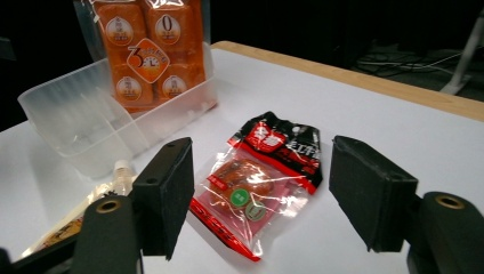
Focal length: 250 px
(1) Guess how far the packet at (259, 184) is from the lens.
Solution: 23.3 centimeters
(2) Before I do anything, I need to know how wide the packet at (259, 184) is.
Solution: 10.1 centimeters
